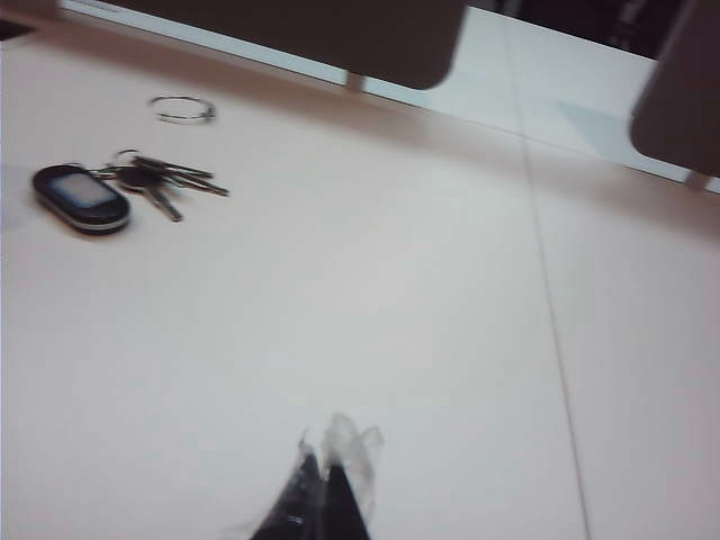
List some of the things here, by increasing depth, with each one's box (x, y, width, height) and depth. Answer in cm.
1. black key fob: [33, 165, 96, 69], 30.3 cm
2. metal key: [116, 166, 66, 56], 34.8 cm
3. metal ring: [148, 96, 68, 28], 45.9 cm
4. dark desk divider panel: [106, 0, 360, 89], 52.9 cm
5. dark desk divider panel: [630, 0, 90, 177], 53.7 cm

